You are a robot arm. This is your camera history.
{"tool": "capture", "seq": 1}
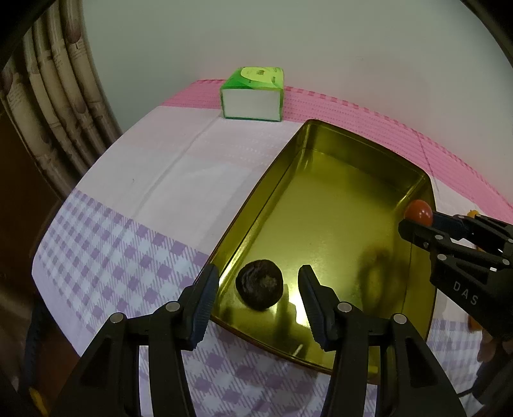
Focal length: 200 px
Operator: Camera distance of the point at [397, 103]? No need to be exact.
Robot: 30 centimetres
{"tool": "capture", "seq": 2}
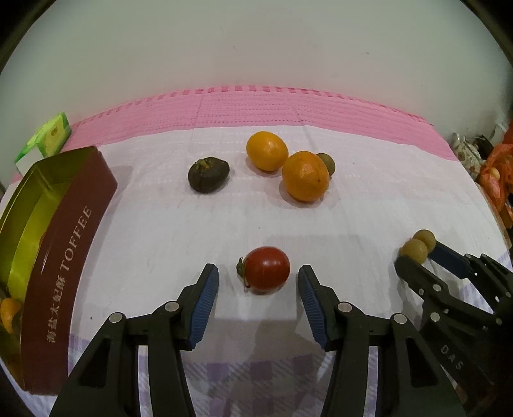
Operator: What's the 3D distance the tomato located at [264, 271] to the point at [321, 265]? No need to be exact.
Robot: 5 centimetres
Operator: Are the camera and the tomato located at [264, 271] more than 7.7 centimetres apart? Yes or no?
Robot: yes
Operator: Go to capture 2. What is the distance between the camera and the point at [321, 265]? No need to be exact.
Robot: 13 centimetres
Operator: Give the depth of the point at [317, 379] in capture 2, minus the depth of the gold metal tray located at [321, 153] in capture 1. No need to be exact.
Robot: -16 centimetres
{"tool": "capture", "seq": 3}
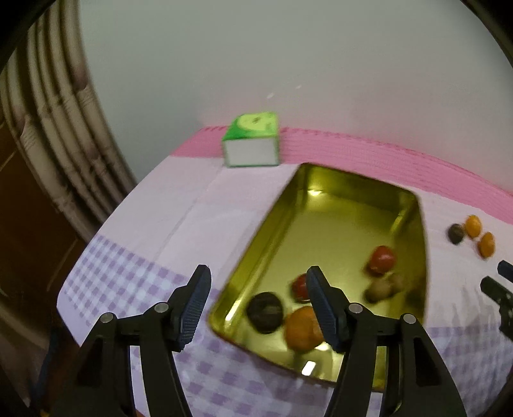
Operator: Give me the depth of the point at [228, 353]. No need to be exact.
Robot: 15 centimetres
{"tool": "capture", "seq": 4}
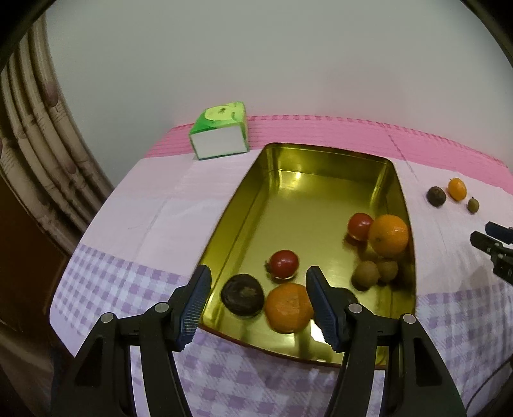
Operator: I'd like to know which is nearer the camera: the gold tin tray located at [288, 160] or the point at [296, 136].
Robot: the gold tin tray located at [288, 160]
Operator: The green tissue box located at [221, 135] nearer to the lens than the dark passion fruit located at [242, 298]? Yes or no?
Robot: no
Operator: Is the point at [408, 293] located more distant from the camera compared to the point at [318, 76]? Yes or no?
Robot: no
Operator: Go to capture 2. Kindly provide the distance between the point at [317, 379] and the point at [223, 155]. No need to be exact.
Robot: 21 centimetres
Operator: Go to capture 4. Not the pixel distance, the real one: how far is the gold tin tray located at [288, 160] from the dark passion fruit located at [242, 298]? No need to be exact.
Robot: 20 centimetres
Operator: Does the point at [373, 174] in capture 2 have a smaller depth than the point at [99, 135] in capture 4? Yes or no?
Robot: yes
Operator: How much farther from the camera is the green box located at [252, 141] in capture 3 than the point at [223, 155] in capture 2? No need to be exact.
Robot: 12 centimetres
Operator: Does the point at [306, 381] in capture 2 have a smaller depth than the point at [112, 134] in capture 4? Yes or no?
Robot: yes
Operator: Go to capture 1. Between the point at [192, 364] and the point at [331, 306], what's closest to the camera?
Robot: the point at [331, 306]
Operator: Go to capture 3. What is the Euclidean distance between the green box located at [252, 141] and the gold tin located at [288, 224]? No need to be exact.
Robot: 16 centimetres
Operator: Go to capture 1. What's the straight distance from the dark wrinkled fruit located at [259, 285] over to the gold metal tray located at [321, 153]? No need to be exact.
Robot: 19 centimetres
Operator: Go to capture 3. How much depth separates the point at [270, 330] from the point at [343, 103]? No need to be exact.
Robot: 20 centimetres
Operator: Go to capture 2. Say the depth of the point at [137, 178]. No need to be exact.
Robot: 17 centimetres
